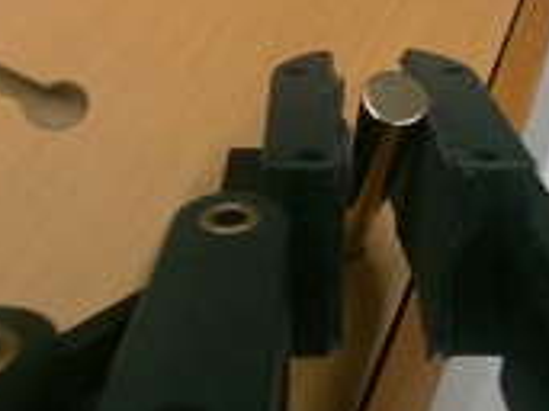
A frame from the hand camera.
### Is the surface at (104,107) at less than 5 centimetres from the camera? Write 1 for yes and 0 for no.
0

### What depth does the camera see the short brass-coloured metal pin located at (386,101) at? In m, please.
0.093

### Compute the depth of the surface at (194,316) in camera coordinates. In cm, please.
6.2

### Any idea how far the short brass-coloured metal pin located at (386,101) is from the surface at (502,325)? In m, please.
0.032

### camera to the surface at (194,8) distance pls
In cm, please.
13.9

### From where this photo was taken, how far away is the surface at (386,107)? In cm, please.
9.2

